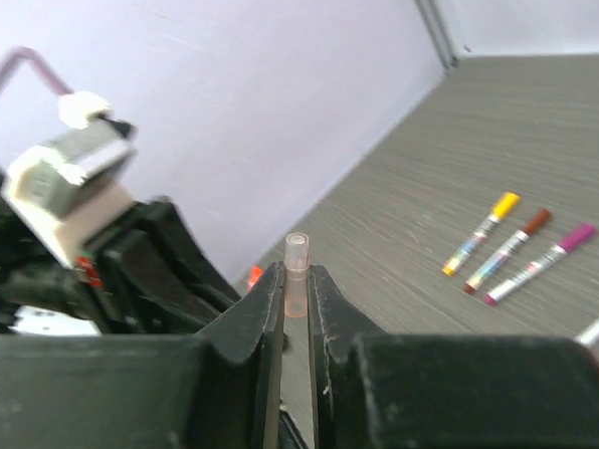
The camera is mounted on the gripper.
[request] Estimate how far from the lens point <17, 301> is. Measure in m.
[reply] About 0.276 metres
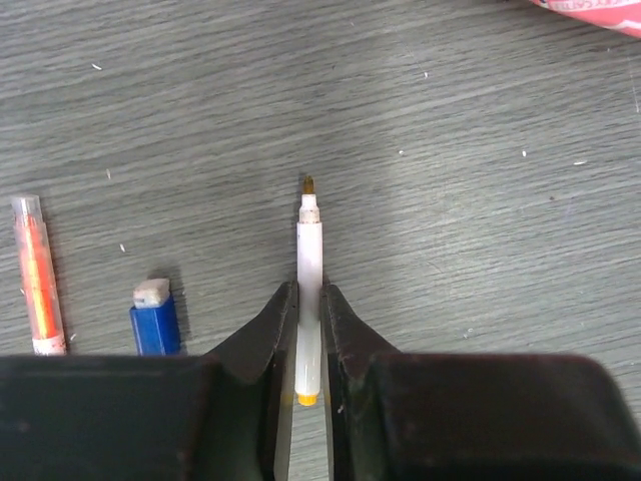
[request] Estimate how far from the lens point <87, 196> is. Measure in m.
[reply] About 0.141 metres
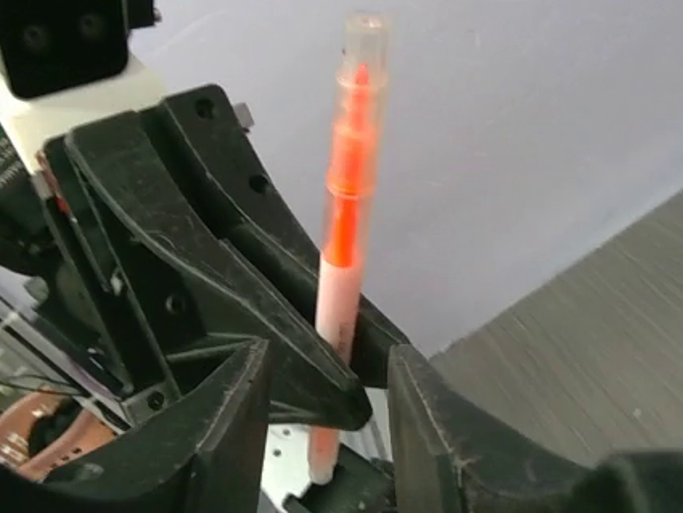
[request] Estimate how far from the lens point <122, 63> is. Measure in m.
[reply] About 0.220 metres
